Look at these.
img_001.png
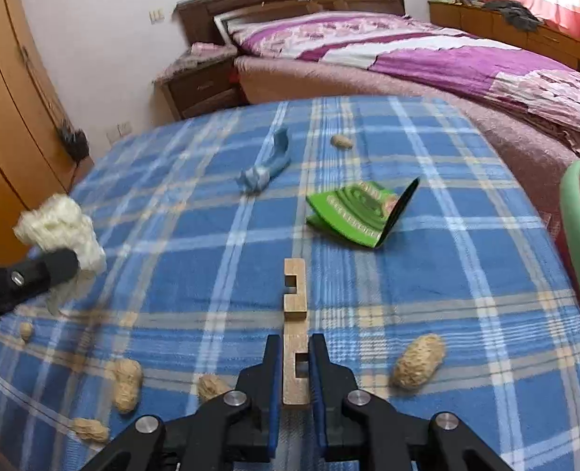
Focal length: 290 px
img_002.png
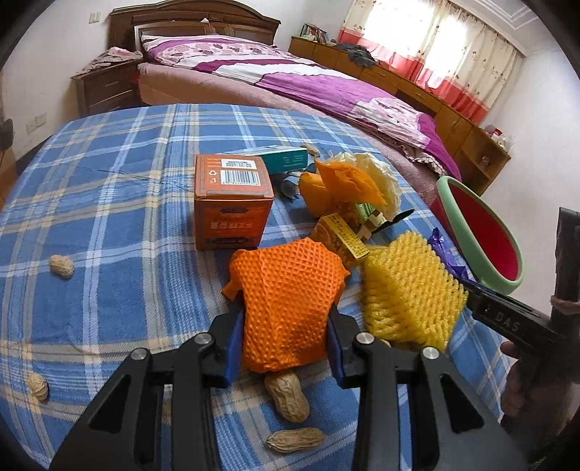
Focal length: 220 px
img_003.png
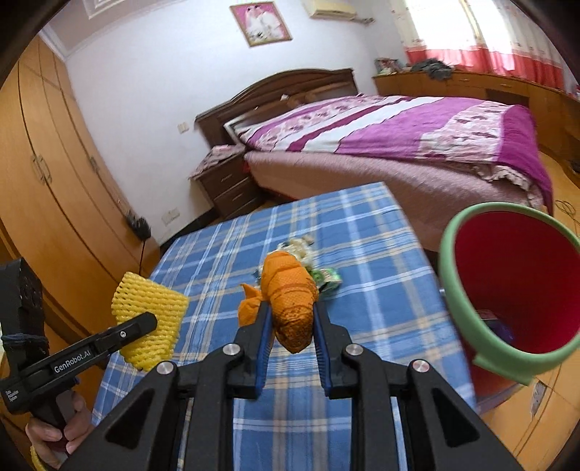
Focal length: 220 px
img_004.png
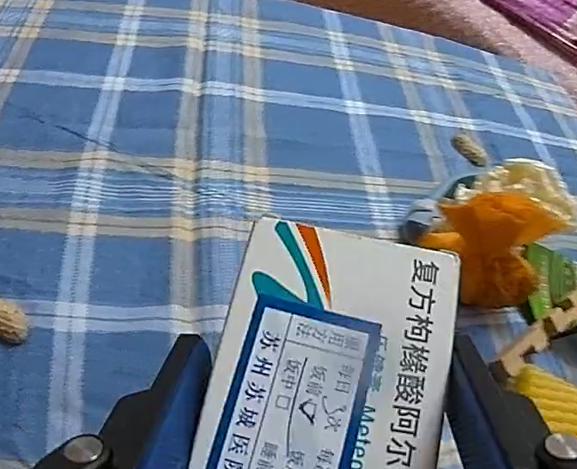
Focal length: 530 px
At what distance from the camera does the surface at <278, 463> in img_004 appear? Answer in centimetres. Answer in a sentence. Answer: The z-distance from the camera to the surface at <278, 463> in img_004 is 9.7 centimeters.
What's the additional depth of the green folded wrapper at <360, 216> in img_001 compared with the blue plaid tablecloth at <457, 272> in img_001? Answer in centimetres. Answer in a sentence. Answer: Measured from the camera, the green folded wrapper at <360, 216> in img_001 sits behind the blue plaid tablecloth at <457, 272> in img_001 by 3.6 centimeters.
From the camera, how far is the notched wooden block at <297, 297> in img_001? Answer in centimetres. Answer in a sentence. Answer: The distance between the lens and the notched wooden block at <297, 297> in img_001 is 13.5 centimeters.
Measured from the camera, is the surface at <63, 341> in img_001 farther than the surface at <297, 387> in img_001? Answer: Yes
